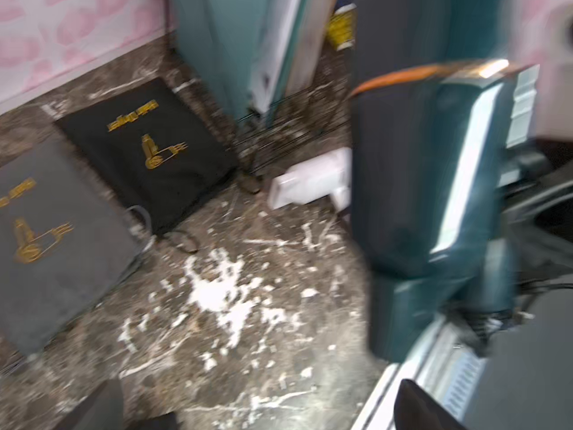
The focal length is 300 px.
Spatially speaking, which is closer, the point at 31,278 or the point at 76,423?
the point at 76,423

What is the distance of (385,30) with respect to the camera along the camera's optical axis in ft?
0.417

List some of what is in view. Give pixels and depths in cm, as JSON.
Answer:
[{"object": "table", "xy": [255, 396], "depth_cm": 40.6}, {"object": "white dryer", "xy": [308, 183], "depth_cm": 49.3}]

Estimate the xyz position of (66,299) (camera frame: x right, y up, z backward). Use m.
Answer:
(-0.290, -0.104, -0.361)

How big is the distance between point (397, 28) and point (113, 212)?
44.1 cm

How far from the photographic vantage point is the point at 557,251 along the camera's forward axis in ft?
0.603

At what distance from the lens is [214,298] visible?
0.438m

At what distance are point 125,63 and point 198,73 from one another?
139 mm

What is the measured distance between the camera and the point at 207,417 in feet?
1.240

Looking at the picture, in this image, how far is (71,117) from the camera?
44.5 centimetres

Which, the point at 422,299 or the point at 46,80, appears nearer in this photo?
the point at 422,299

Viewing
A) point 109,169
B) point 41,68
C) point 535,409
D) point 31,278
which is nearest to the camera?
point 31,278

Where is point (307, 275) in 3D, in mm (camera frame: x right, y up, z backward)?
(31, -95, -499)

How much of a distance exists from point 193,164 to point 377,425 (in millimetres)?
471

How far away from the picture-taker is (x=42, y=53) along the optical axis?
47.5cm

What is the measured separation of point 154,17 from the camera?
60.9cm

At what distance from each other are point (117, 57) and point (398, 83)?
61.4 centimetres

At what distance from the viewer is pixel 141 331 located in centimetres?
39.0
